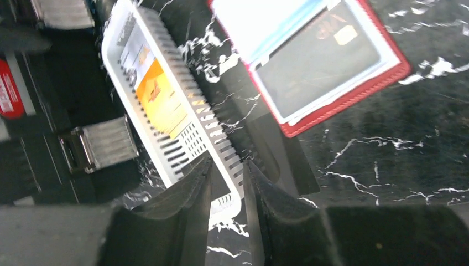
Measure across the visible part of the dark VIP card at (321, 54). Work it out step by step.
True size ≈ 8.4 cm
Edges: (266, 89), (363, 29)
Size in pixels = sqrt((363 - 266)^2 + (89 - 29)^2) = 114 px
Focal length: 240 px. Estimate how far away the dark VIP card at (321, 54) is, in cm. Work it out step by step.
Depth = focal length * true size / size in pixels = 240 * 8.4 / 114 = 17.7 cm
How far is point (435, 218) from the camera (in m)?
0.03
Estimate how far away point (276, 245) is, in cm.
5.2
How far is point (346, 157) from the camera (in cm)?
19.6
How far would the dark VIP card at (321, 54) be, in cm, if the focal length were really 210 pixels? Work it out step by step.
Depth = focal length * true size / size in pixels = 210 * 8.4 / 114 = 15.5 cm
